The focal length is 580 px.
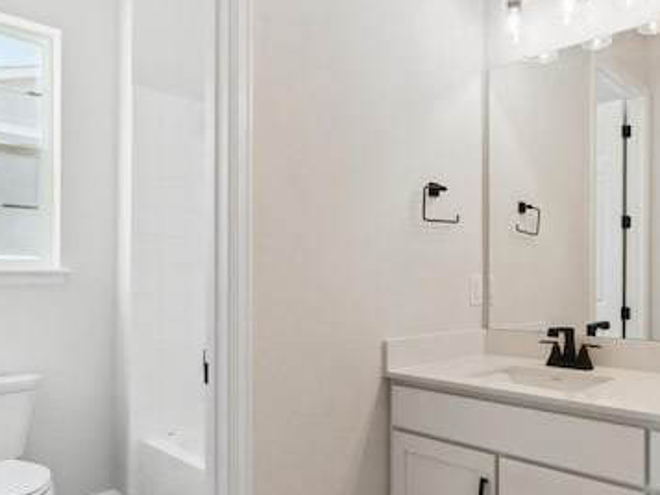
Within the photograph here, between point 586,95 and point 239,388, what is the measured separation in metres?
1.51

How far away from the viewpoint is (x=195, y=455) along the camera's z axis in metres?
2.63

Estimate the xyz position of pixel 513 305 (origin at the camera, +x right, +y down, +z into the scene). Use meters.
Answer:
(0.70, 0.22, 2.10)

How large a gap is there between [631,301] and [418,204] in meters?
0.78

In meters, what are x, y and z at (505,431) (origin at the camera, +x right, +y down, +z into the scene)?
(0.47, 0.50, 1.46)

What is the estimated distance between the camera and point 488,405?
151 cm

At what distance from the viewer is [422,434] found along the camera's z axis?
1694mm

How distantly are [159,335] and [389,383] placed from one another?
1535 mm

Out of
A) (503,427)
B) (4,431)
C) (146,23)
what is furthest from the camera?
(146,23)

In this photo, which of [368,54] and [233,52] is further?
[368,54]

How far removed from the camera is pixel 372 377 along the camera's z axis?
178cm

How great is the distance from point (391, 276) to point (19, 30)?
7.07 ft

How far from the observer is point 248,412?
1.48 metres

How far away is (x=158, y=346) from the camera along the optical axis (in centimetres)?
296

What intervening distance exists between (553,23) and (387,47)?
0.63 metres

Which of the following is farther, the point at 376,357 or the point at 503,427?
the point at 376,357

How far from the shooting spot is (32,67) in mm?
2973

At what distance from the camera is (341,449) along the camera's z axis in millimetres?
1682

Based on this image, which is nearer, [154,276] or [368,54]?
[368,54]

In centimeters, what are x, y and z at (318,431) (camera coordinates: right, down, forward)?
(-3, 53, 163)

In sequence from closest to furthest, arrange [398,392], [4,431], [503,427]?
[503,427]
[398,392]
[4,431]

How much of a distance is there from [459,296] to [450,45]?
0.91m

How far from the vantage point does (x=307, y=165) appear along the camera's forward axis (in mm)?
1660
